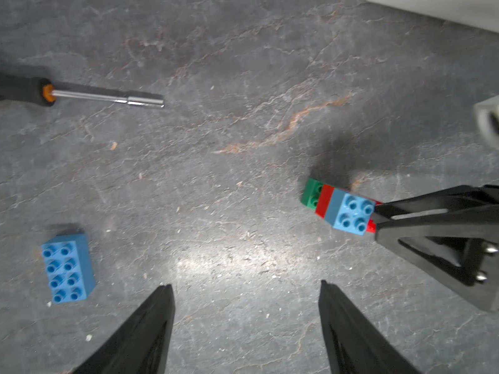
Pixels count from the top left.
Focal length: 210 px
Prompt: Which way should the wrist shift in the image, left or right, to go from hovering above the small blue brick at (349, 212) to hovering above the long blue studded brick at (68, 269)?
Response: Left

Prompt: Drawing a vertical line through the long blue studded brick at (68, 269), how many of the small blue brick at (349, 212) and the long blue studded brick at (68, 269) lie strictly to its left in the picture: one or none?
Response: None

